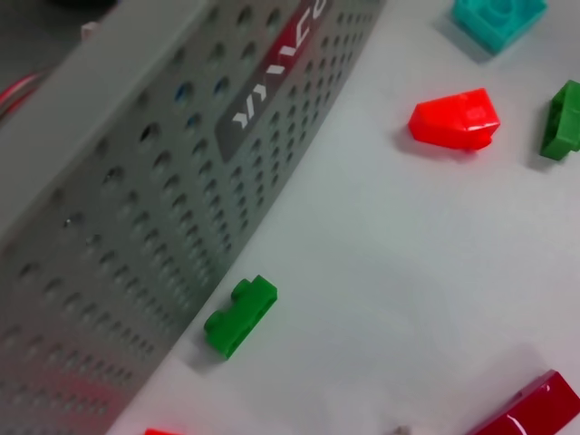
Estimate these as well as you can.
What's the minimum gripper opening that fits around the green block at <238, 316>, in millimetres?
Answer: About 13 mm.
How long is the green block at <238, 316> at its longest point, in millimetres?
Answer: Probably 32 mm.
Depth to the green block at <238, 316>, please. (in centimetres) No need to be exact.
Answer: 21 cm or so.
